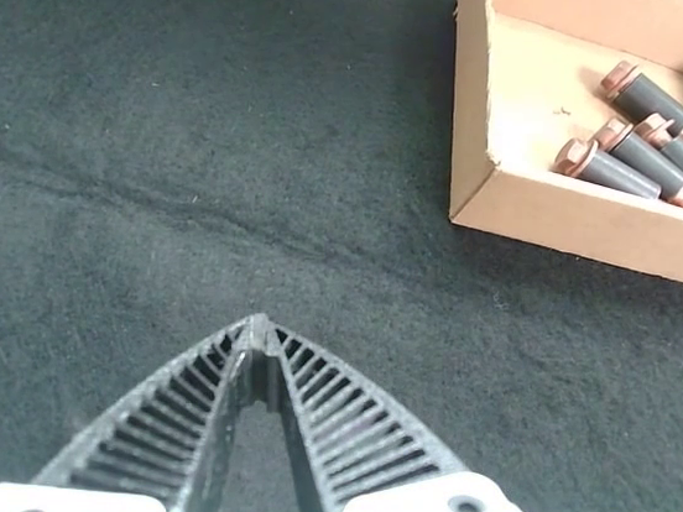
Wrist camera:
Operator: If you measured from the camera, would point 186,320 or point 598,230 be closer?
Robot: Point 186,320.
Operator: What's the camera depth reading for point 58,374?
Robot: 0.162m.
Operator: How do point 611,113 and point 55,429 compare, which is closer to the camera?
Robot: Point 55,429.
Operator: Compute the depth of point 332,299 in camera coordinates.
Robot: 0.198m.
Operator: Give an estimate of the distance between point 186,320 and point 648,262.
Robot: 0.190m.
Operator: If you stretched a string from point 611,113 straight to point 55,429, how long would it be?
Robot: 0.289m.
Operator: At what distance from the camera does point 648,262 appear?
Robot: 0.244m.
